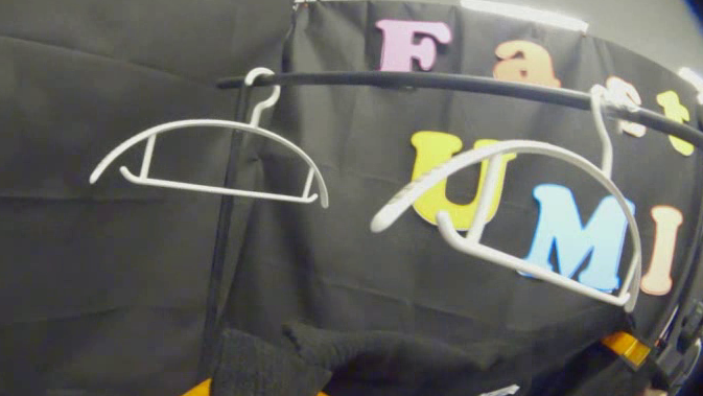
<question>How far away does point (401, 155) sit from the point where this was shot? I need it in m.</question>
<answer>~1.100 m</answer>
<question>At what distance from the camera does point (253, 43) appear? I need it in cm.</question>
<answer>~111.7 cm</answer>
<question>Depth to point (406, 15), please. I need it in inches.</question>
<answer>~46.9 in</answer>
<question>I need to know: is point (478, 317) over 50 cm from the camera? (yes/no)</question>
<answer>yes</answer>
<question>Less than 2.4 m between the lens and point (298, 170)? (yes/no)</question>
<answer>yes</answer>
